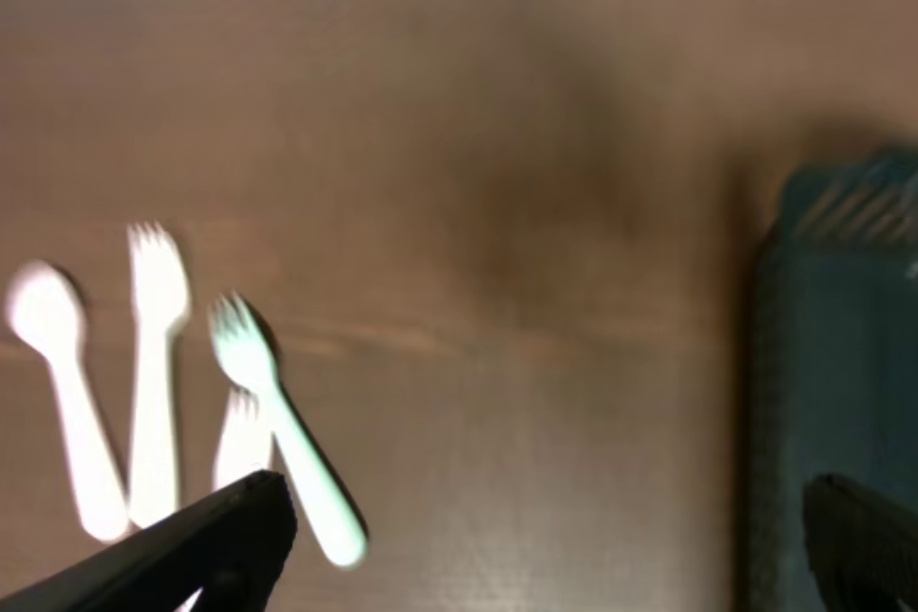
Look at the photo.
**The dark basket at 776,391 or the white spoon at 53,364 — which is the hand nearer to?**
The dark basket

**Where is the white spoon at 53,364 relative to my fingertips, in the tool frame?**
Left 27.7 cm, down 9.4 cm, forward 19.4 cm

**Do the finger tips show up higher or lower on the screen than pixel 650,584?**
Higher

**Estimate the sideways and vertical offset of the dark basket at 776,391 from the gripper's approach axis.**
Right 11.7 cm, down 8.5 cm

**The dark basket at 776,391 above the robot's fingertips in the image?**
Yes

